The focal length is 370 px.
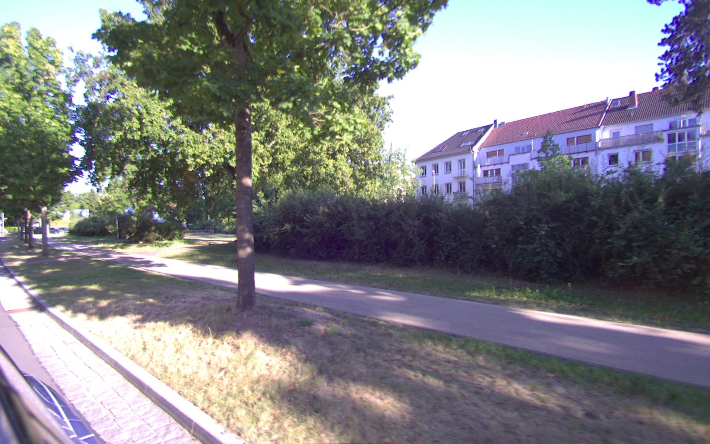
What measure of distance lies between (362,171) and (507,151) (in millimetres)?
41193

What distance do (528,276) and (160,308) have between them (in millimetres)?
8485

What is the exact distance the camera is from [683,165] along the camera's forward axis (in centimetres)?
3700

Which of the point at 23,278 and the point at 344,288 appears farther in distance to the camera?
the point at 23,278

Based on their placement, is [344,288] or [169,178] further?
[169,178]

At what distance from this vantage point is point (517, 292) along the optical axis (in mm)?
7284

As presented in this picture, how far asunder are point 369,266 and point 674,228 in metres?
6.43

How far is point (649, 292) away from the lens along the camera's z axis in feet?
20.2

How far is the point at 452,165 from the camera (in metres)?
57.6

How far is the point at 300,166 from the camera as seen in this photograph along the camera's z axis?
20.3m

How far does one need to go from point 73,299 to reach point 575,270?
13566mm

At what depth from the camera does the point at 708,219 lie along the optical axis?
6.00m

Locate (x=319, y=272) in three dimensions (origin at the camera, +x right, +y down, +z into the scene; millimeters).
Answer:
(-950, 1581, 11588)

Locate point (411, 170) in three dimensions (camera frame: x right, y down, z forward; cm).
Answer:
(903, -702, 5340)

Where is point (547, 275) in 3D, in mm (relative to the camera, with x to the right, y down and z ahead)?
(3675, 989, 6860)

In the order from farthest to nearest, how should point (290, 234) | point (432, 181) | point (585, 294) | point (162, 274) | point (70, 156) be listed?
point (432, 181)
point (70, 156)
point (162, 274)
point (290, 234)
point (585, 294)

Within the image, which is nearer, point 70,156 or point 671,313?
point 671,313

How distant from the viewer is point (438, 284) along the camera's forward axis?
371 inches

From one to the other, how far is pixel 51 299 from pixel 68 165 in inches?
229

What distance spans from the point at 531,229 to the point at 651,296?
2049mm

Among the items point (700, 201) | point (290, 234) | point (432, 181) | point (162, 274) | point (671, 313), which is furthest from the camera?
point (432, 181)

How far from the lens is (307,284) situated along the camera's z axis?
442 inches

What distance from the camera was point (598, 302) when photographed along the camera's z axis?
6966 millimetres
